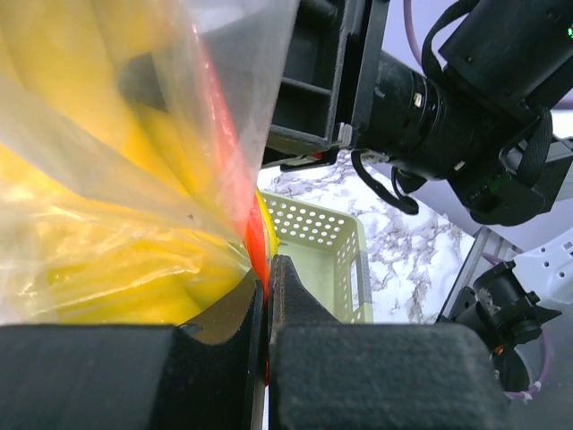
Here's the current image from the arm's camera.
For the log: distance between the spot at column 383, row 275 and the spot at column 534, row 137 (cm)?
38.3 cm
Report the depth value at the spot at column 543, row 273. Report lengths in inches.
15.6 in
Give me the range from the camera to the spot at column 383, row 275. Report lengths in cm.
56.6 cm
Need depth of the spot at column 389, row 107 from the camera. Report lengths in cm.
18.2 cm
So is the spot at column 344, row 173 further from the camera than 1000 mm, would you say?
no
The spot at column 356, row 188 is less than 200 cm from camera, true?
yes
